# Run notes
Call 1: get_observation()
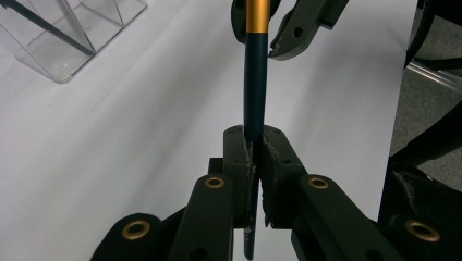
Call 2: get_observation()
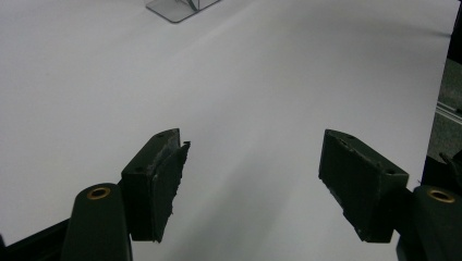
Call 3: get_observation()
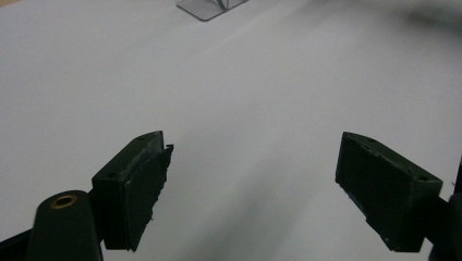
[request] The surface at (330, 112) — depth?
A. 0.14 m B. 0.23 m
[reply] B
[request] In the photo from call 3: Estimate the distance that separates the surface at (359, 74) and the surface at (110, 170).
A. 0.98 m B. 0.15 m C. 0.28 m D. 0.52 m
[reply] C
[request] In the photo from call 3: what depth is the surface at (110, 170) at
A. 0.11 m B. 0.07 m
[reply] B
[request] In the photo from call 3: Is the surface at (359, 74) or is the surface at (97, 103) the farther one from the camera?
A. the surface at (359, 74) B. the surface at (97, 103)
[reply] A
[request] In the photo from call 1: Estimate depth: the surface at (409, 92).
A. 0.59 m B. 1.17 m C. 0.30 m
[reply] B
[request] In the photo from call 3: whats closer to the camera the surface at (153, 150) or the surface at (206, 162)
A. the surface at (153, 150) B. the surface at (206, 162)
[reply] A
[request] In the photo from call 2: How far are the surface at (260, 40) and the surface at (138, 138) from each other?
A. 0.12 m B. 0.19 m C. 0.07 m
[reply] B
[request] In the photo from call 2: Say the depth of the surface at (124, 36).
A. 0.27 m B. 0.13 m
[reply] A
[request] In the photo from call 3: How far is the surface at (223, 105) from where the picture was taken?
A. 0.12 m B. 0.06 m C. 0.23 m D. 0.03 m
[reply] C
